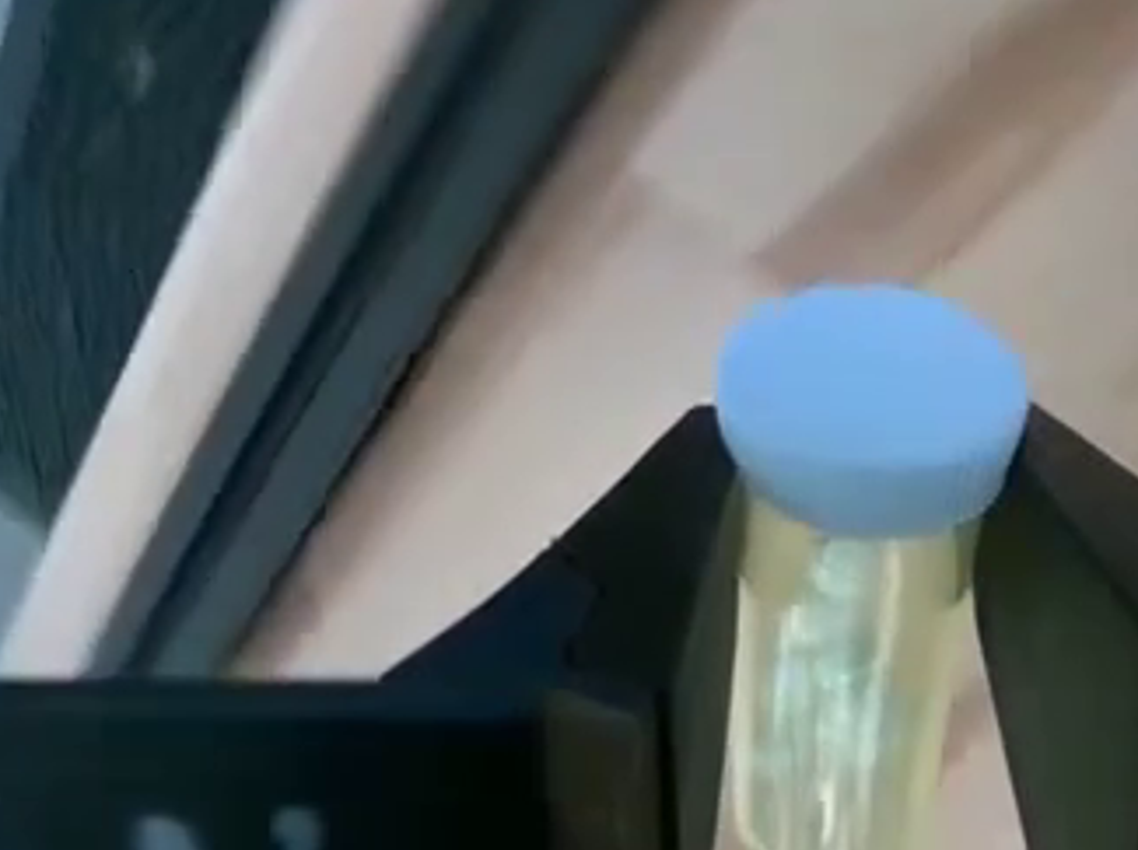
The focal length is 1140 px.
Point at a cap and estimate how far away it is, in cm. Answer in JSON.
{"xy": [873, 404], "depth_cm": 9.3}
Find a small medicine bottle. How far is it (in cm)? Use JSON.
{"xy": [831, 655], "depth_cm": 9.9}
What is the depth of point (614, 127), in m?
0.16
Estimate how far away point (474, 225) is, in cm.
16.5
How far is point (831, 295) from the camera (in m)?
0.11
